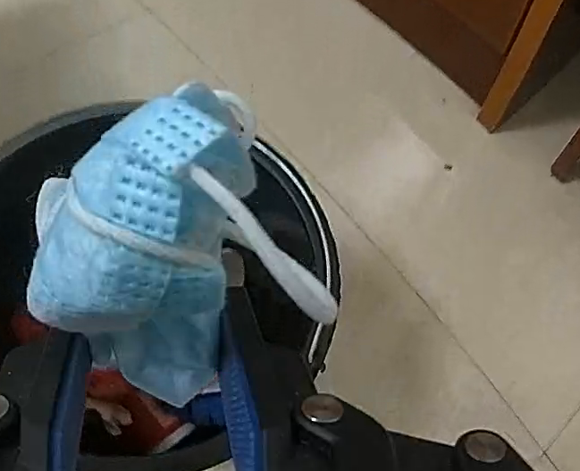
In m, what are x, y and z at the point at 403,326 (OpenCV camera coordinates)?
(0.122, 0.097, 0.570)

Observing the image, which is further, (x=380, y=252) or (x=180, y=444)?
(x=380, y=252)

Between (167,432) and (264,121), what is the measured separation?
1.278 feet

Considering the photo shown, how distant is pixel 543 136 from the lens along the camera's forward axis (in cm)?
72.5

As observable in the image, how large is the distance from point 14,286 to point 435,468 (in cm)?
37.0

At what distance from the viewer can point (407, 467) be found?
8.0cm

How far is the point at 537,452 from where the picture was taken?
0.52 metres

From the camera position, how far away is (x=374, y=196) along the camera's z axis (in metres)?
0.64

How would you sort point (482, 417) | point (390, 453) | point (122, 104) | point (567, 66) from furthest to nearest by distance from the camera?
1. point (567, 66)
2. point (482, 417)
3. point (122, 104)
4. point (390, 453)

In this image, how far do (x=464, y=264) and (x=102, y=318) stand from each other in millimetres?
574

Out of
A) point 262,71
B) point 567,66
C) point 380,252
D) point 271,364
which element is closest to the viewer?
point 271,364

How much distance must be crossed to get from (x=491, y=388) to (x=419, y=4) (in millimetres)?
496

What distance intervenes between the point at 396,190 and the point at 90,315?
58.4cm

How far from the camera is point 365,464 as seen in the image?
74 millimetres

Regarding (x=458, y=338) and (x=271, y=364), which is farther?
(x=458, y=338)

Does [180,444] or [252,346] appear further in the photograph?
[180,444]

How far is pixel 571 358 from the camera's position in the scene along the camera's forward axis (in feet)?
1.89

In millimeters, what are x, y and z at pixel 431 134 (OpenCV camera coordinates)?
(188, -125, 696)

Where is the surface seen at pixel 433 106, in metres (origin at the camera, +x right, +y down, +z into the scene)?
(0.202, -0.166, 0.720)

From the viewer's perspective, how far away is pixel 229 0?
2.521 ft

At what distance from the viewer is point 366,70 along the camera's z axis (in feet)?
2.40

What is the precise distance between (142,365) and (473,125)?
2.276 ft

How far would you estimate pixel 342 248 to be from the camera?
60.2cm
